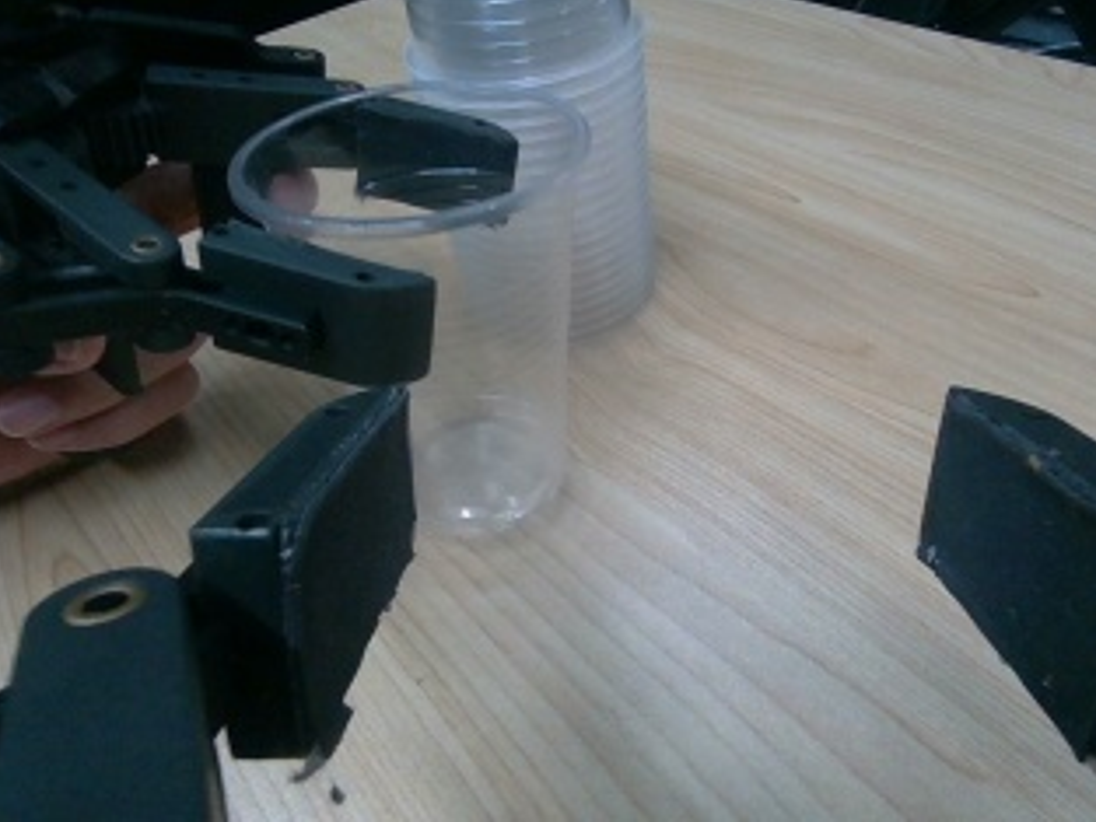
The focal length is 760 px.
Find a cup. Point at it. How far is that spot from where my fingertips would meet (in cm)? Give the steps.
Where the fingertips would meet: pixel (654, 460), depth ~ 11.2 cm
Cup: pixel (474, 236), depth ~ 14.6 cm
Ahead = object depth - fingertip depth = 14.6 - 11.2 = 3.4 cm
Right of the fingertips ~ -3.2 cm
Down from the fingertips ~ -4.0 cm
Straight-line distance = sqrt(ahead**2 + right**2 + down**2) = sqrt(3.4**2 + (-3.2)**2 + (-4.0)**2) = 6.1 cm
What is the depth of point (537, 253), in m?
0.157
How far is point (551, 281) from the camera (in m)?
0.165
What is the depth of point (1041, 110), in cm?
34.6
